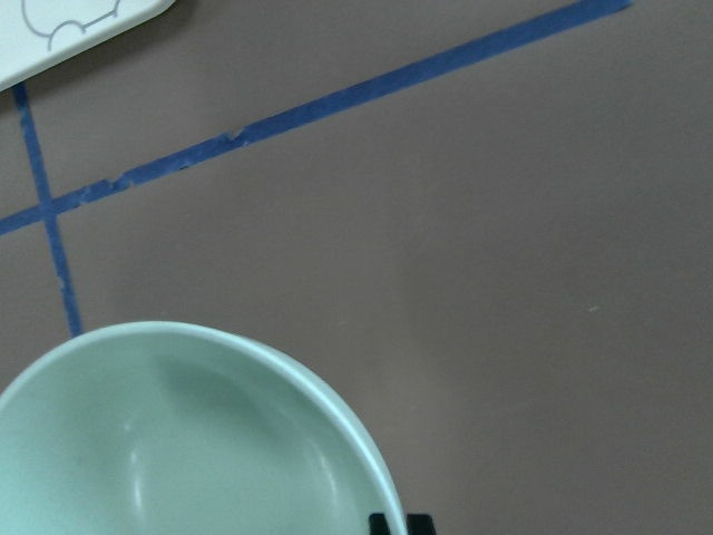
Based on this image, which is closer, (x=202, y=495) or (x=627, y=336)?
(x=202, y=495)

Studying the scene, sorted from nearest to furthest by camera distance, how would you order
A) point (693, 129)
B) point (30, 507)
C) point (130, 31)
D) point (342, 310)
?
point (30, 507) → point (693, 129) → point (342, 310) → point (130, 31)

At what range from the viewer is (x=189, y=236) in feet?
0.916

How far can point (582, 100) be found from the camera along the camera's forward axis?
0.722 feet

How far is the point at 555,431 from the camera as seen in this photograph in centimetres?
22.8

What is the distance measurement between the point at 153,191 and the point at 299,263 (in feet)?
0.313

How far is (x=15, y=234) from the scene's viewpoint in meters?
0.316

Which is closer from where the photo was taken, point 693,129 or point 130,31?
point 693,129

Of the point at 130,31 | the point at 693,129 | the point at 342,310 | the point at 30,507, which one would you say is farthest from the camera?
the point at 130,31

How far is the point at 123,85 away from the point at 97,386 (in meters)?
0.178

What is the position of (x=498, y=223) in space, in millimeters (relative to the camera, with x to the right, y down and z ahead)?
(63, -19, 232)

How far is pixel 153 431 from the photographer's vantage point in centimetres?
19.9

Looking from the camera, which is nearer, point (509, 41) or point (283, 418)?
point (283, 418)

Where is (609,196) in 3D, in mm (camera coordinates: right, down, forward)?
(107, -29, 218)

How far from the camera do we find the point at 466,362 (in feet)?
0.783

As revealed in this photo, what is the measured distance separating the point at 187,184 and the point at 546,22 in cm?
19.2

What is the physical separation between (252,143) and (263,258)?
0.195 feet

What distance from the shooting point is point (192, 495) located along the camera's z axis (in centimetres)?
19.9

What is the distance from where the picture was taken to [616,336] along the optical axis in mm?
220

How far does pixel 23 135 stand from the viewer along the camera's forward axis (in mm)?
311

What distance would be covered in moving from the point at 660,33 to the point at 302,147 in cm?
16.3

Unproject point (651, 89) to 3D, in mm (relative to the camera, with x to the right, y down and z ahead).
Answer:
(121, -73, 212)

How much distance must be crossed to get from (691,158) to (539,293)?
81 millimetres
